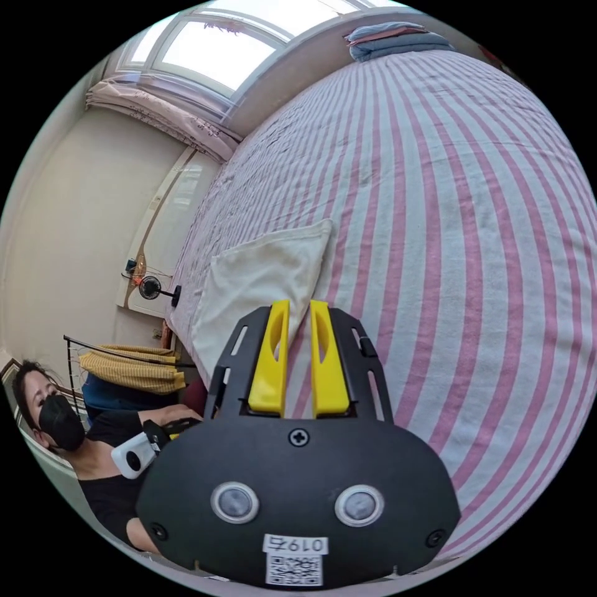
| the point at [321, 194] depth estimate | 300 millimetres |
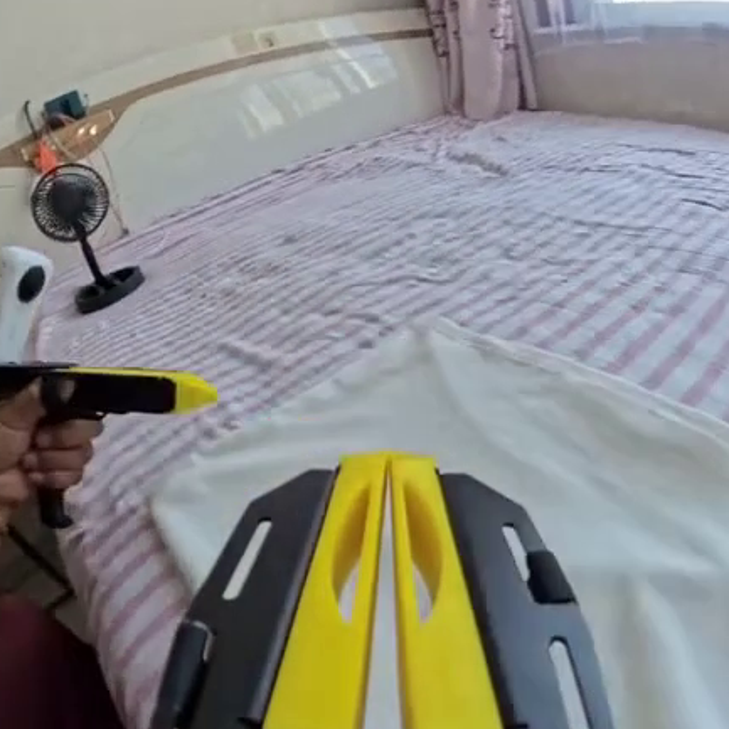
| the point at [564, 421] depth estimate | 353 millimetres |
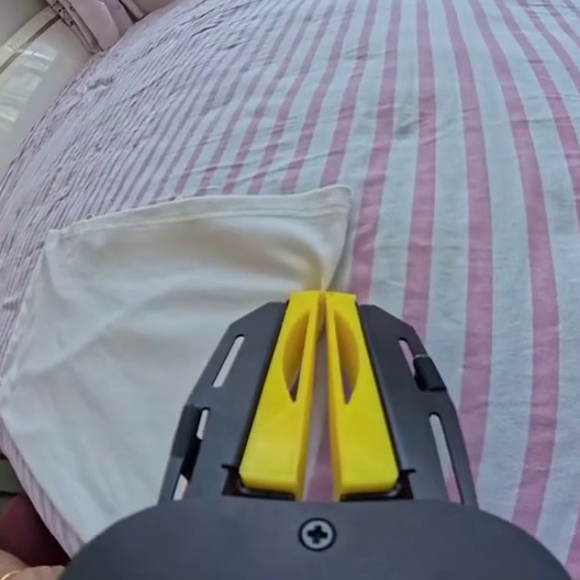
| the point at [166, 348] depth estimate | 258 millimetres |
